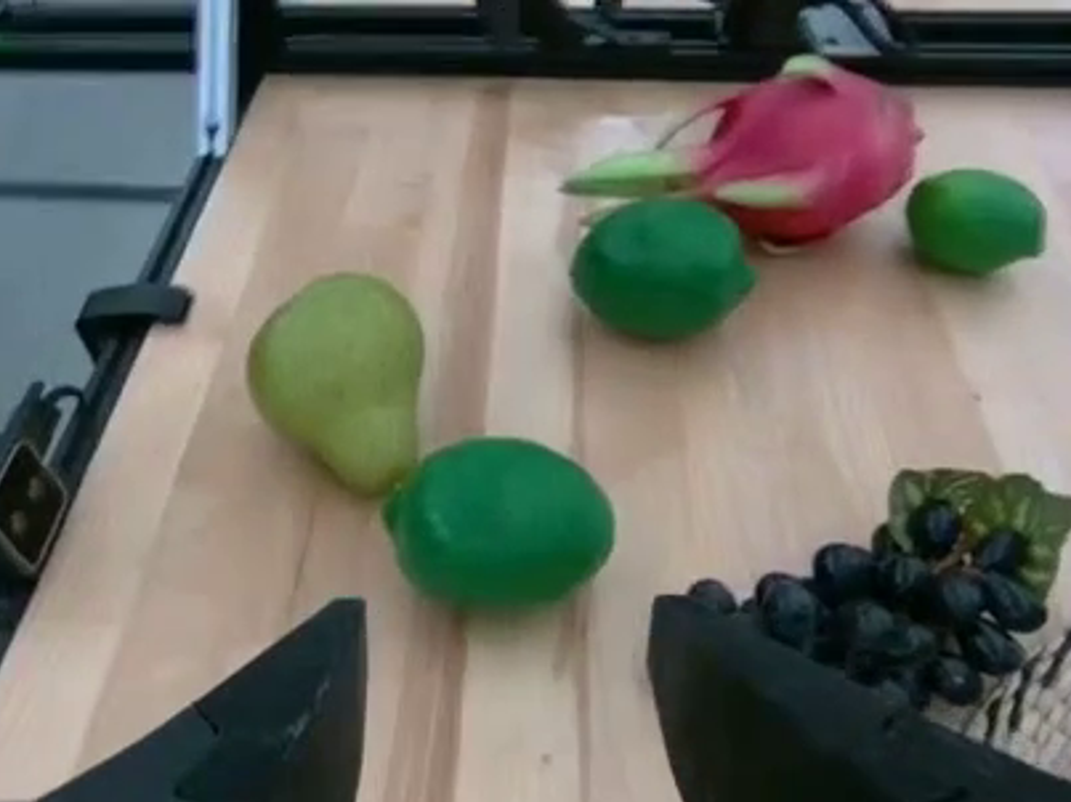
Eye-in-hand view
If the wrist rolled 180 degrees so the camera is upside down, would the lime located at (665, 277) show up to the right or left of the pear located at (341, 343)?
left
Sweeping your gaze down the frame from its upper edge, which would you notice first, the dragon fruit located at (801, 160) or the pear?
the dragon fruit
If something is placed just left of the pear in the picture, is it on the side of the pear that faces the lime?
no
